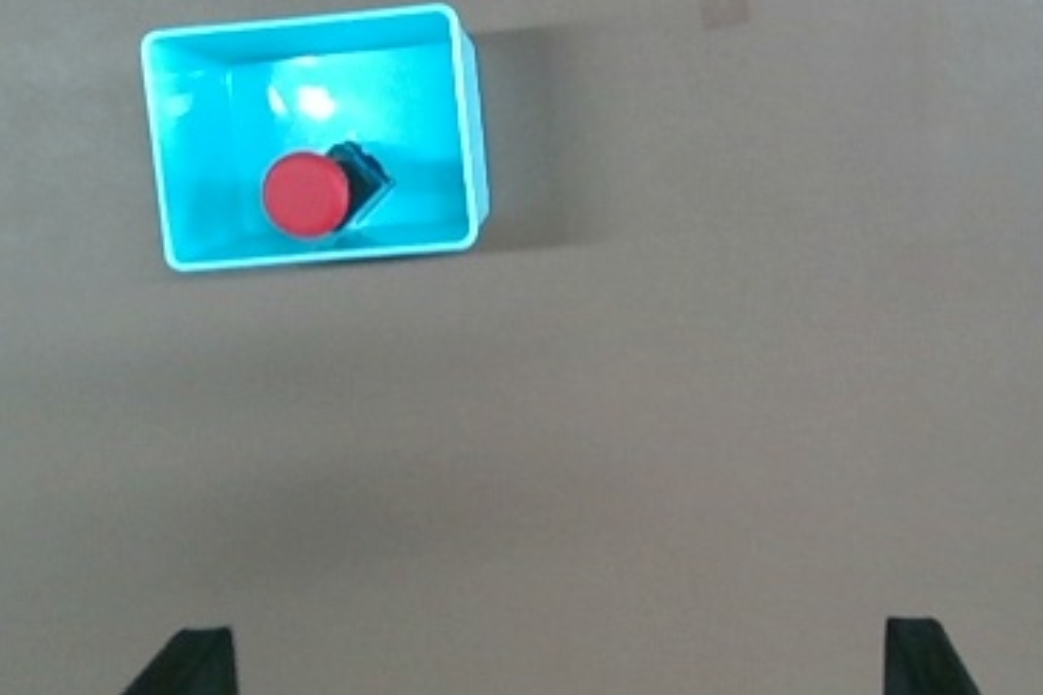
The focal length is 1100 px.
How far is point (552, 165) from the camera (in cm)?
55.7
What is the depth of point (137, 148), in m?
0.56
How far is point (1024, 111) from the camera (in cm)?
54.5
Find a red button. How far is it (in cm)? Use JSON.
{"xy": [303, 187], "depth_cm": 48.2}
